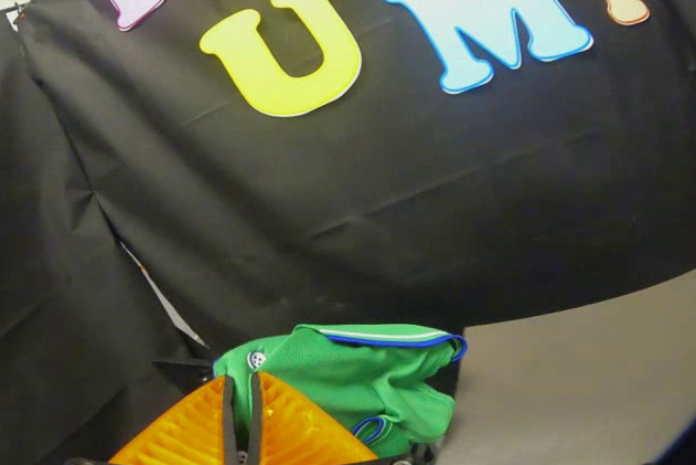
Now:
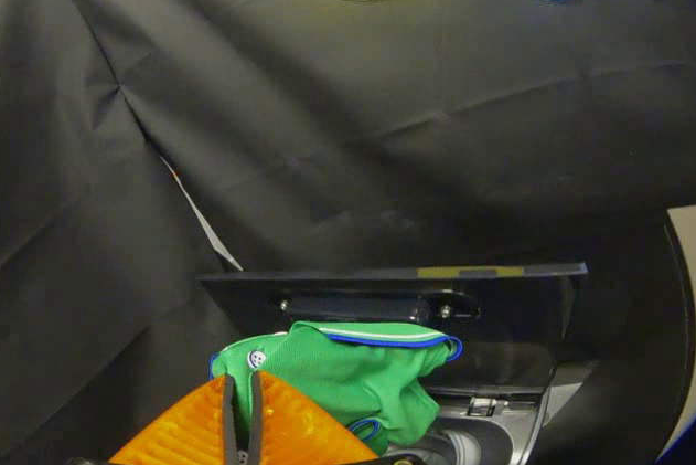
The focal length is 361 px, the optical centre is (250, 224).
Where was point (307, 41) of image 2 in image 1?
[244, 157]
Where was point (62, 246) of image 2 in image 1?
[50, 325]
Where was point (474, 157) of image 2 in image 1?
[390, 249]
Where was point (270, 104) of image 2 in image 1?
[216, 211]
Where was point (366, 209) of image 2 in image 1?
[300, 295]
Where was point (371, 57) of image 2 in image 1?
[296, 170]
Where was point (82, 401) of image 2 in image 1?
[68, 449]
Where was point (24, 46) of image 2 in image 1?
[12, 149]
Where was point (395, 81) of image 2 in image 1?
[317, 189]
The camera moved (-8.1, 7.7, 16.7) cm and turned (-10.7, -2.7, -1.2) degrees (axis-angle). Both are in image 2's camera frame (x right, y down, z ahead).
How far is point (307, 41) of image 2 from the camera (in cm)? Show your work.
In image 1: (244, 157)
Lens distortion: too large to triangulate
Estimated depth ≈ 61.6 cm
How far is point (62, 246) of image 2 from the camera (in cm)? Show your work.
In image 1: (50, 325)
Lens distortion: too large to triangulate
Estimated depth ≈ 68.3 cm
